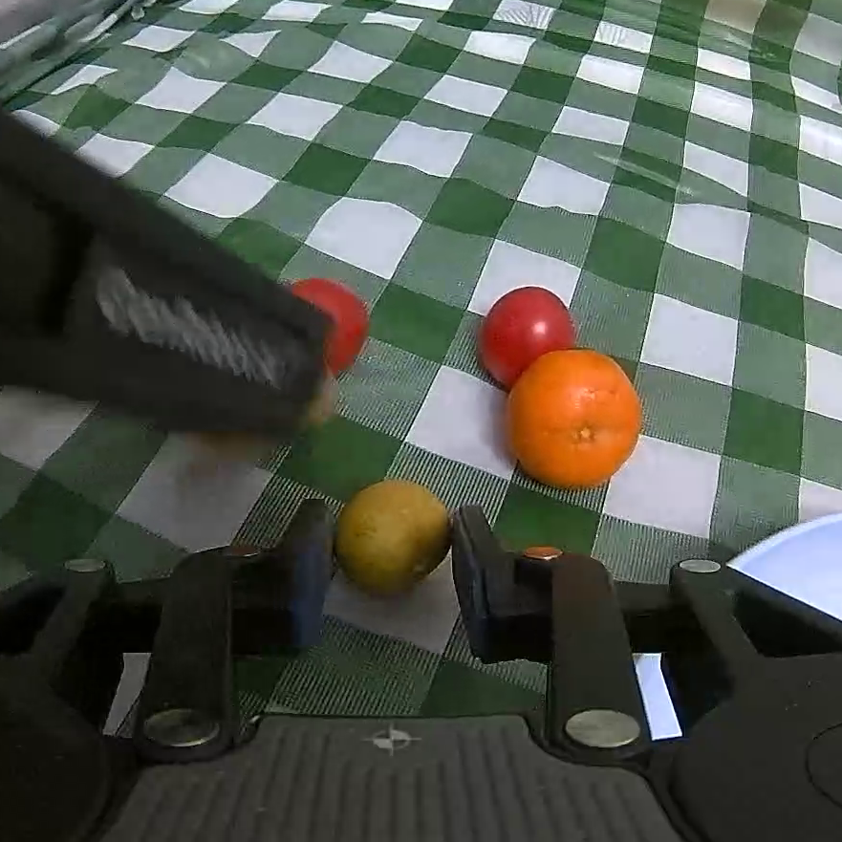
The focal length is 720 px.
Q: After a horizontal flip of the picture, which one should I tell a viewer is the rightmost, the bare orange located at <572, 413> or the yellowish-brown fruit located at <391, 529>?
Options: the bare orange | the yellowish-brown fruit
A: the yellowish-brown fruit
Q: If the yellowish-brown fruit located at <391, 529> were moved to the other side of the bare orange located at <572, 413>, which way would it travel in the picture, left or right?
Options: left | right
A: right
